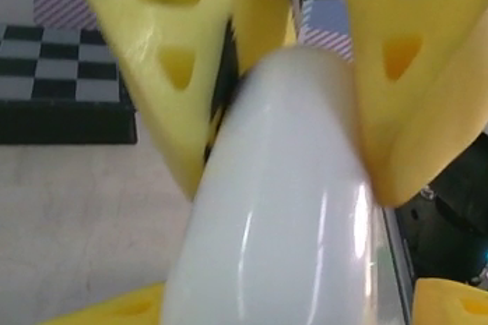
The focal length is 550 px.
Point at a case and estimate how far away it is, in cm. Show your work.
Location: (267, 242)
Opposite edges: (183, 241), (372, 241)
Apparent size = 372 - 183 = 189 px
Real size: about 2.2 cm
Distance = focal length * real size / apparent size = 550 * 2.2 / 189 = 6.4 cm
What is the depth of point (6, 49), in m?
0.583
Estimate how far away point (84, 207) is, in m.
0.469
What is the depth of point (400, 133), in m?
0.068
